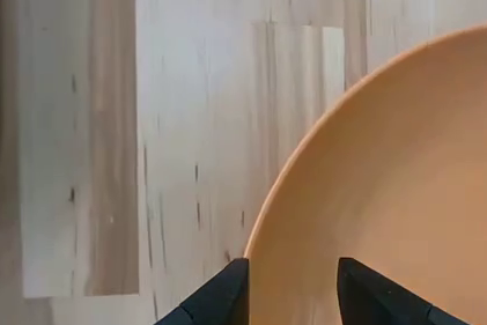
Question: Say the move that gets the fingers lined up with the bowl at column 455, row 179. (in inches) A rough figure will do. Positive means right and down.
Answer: [3, 0]

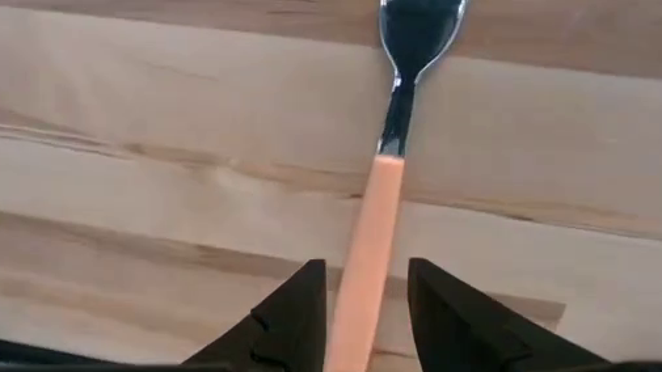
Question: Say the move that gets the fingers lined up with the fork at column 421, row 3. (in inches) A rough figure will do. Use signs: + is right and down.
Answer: [1, -3]

